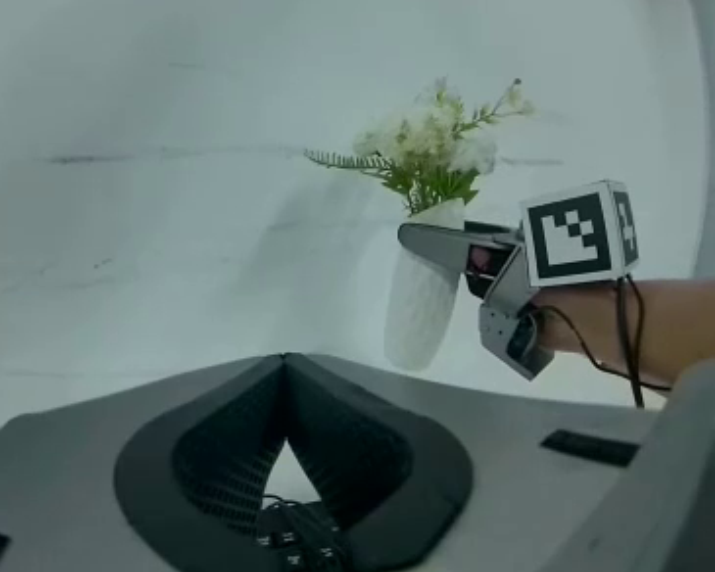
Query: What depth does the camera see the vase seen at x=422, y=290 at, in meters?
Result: 0.324 meters, roughly.
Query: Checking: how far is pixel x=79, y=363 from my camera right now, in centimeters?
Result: 32.8 centimeters or so.
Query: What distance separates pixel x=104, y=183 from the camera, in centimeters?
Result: Roughly 26.6 centimeters.
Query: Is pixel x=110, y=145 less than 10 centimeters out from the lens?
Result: Nope
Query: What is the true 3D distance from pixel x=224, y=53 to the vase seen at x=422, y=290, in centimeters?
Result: Roughly 38.5 centimeters.
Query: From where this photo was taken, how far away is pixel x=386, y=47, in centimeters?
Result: About 38.2 centimeters from the camera.
